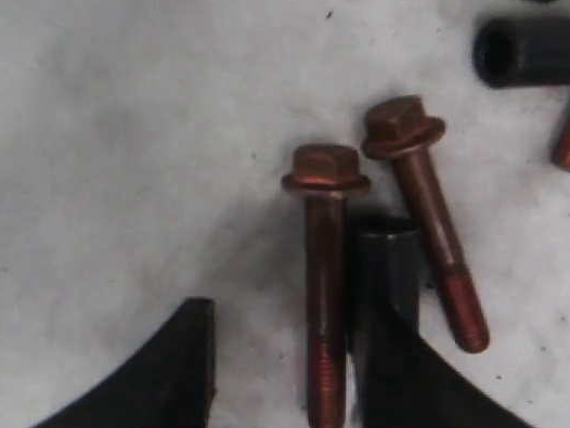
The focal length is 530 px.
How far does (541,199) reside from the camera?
0.516 feet

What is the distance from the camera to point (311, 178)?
112 millimetres

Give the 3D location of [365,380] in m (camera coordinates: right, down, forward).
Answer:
(0.017, 0.034, 0.112)

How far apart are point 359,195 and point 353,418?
6.9cm

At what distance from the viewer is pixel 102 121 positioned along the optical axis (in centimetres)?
11.6

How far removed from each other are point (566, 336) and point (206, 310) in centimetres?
12.1

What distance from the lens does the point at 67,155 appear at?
11.4cm

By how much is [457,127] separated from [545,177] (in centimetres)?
3.4

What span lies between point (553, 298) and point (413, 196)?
0.071m

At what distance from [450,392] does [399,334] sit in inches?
0.75

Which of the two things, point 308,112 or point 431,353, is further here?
point 308,112

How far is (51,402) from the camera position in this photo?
0.396ft

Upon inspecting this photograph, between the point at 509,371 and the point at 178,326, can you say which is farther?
the point at 509,371

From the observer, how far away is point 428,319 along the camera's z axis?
153 millimetres

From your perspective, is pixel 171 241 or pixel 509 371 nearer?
pixel 171 241

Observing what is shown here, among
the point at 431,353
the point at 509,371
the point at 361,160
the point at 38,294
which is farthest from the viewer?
the point at 509,371

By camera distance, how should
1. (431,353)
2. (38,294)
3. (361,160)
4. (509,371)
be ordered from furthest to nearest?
(509,371) > (361,160) > (38,294) > (431,353)

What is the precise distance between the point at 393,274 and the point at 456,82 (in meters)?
0.059

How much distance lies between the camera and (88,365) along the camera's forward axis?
122mm

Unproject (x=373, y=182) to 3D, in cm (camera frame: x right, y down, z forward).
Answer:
(2.3, -0.8, 13.9)

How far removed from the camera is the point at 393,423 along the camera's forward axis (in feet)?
0.303

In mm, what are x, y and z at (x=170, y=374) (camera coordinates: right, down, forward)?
(-18, 25, 84)

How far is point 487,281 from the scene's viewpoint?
156 mm
